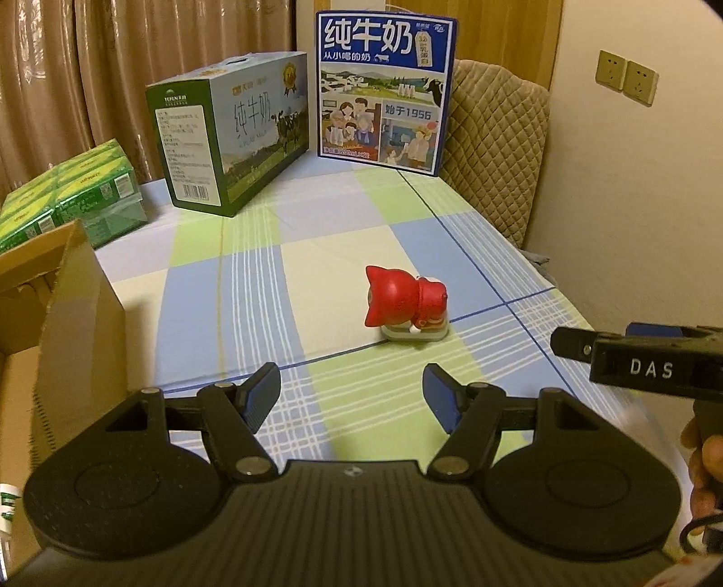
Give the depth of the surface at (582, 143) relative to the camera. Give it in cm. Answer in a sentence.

The surface at (582, 143) appears at a camera distance of 66.5 centimeters.

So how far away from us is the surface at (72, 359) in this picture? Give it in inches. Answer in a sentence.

The distance from the camera to the surface at (72, 359) is 6.5 inches.

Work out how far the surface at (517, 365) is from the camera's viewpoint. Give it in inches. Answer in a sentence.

Looking through the camera, the surface at (517, 365) is about 11.5 inches away.

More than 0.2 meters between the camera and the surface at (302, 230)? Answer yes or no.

yes

